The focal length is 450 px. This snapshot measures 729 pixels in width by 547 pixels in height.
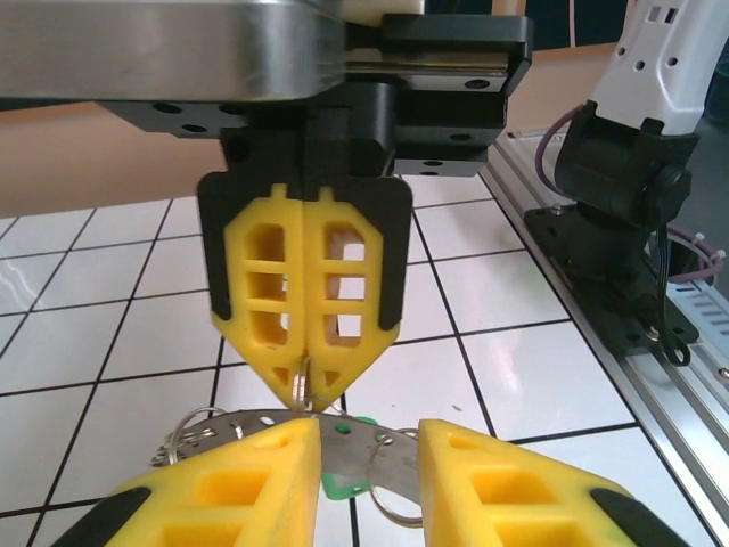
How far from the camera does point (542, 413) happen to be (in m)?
0.32

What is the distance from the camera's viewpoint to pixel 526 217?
488 mm

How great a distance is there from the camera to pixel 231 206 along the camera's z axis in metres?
0.11

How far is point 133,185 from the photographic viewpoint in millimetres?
649

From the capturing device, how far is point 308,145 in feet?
0.34

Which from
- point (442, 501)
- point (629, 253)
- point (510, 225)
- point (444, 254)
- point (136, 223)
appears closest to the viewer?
point (442, 501)

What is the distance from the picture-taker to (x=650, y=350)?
34.7 centimetres

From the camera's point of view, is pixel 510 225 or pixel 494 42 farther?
pixel 510 225

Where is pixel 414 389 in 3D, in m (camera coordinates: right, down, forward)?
(0.039, 0.085, 0.340)

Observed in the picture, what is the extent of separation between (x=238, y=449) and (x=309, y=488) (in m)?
0.01

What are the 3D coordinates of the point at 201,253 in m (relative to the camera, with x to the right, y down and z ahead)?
(-0.176, -0.025, 0.492)

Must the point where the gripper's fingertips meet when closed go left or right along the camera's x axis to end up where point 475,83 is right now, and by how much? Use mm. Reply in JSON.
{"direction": "right", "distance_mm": 27}

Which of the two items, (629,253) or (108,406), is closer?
(108,406)

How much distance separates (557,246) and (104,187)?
2.005 feet

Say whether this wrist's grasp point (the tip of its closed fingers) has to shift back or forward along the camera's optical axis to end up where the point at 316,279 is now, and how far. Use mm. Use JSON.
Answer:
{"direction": "forward", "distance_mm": 19}

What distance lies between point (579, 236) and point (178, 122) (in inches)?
14.30

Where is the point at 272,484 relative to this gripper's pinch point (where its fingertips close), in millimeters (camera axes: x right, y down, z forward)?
(-15, -3, -27)

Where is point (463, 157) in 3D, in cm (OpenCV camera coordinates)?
(3.2, -3.7, 14.2)

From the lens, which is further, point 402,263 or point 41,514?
point 41,514

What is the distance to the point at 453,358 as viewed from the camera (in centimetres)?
35.9

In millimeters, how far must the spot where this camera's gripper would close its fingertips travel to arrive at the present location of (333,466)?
35

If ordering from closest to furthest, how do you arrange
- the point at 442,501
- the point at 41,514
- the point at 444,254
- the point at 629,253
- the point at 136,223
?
the point at 442,501 < the point at 41,514 < the point at 629,253 < the point at 444,254 < the point at 136,223

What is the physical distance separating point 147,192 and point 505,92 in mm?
649

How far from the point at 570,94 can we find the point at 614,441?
0.52 meters

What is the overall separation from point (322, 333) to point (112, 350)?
348mm

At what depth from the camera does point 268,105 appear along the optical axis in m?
0.10

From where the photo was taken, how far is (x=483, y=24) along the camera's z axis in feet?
0.33
